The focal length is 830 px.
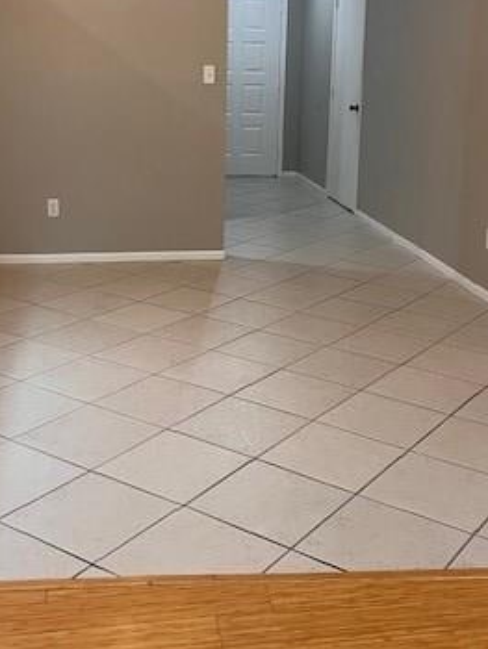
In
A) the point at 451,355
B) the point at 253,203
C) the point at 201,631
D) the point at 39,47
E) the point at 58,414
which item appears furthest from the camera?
the point at 253,203

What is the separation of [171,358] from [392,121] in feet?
10.1

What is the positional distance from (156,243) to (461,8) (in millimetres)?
2367

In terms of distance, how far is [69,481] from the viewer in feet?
8.87

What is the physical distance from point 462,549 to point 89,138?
3.52m

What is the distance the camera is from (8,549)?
234cm

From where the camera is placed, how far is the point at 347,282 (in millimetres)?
5039

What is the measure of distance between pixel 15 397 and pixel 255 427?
3.12 feet

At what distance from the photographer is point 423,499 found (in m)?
2.66

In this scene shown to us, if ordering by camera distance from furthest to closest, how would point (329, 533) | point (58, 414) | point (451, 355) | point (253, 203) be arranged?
1. point (253, 203)
2. point (451, 355)
3. point (58, 414)
4. point (329, 533)

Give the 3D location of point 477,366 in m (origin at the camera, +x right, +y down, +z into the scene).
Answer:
(1.05, 0.18, 3.76)

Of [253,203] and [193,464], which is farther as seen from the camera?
[253,203]

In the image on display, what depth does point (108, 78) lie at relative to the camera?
4.91m

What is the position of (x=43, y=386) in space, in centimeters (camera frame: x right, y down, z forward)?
(-81, 24, 340)

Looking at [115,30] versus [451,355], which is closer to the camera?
[451,355]

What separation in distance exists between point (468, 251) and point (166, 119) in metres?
2.01

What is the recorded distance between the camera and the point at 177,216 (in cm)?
529

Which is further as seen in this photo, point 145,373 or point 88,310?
point 88,310

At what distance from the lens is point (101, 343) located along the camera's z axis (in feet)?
12.8

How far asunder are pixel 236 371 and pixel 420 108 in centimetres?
271

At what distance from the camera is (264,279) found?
506 cm

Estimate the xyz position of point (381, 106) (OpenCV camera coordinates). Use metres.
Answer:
(1.05, -1.66, 6.15)

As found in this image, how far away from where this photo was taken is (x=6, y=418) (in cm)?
313
